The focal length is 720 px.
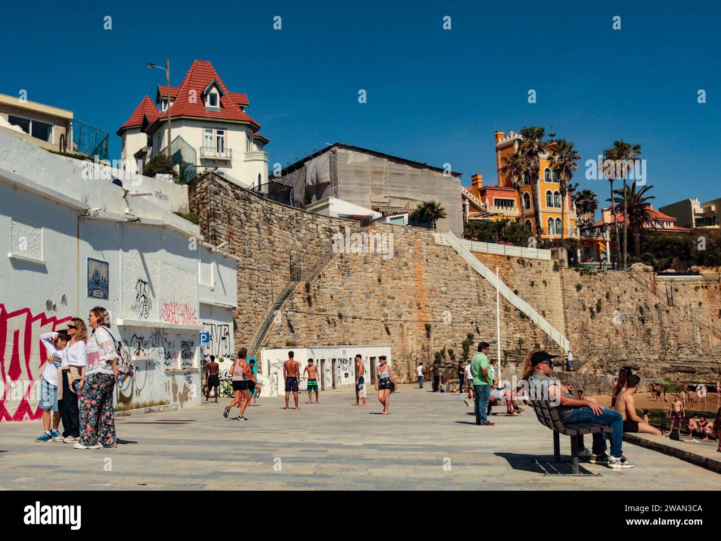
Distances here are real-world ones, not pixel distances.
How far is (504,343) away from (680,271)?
28.7 m

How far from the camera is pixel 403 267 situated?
154ft

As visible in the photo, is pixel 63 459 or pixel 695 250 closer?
pixel 63 459

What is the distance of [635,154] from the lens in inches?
2750

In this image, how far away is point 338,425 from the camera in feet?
49.9

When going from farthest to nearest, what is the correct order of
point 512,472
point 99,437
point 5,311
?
point 5,311 > point 99,437 > point 512,472

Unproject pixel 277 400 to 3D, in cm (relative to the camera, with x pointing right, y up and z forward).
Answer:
(-314, -496, 2753)

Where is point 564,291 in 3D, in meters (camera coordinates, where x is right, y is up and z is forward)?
(15.90, -1.66, 56.41)

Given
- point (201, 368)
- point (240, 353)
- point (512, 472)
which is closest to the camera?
point (512, 472)

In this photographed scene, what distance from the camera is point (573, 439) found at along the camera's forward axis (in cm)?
812

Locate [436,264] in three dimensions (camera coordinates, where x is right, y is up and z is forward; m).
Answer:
(5.12, 0.40, 48.79)

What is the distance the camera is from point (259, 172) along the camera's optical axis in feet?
154

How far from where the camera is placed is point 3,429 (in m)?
13.0

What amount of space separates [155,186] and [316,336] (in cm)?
1249

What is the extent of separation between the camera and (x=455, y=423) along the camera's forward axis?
52.4ft

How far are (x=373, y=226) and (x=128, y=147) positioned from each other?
67.4 feet

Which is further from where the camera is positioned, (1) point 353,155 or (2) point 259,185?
(1) point 353,155

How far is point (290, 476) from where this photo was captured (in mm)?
7632

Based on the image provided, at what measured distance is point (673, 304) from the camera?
62592 mm

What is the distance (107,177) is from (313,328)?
1820 centimetres

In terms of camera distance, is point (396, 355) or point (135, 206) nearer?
point (135, 206)

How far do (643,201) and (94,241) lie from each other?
215 feet

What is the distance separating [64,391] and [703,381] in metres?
50.0
